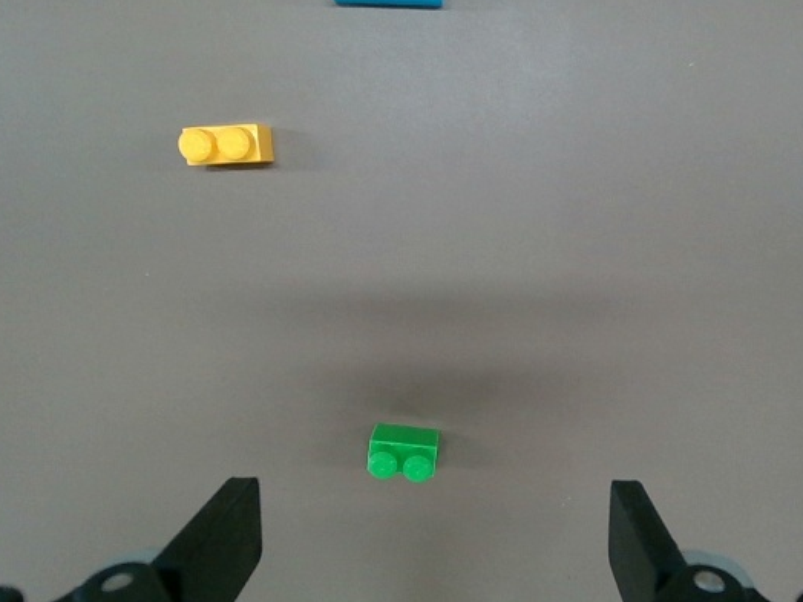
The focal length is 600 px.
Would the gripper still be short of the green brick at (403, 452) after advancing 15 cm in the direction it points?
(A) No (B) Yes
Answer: B
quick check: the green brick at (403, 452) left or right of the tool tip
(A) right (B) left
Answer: B
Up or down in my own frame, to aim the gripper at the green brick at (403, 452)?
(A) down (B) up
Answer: A
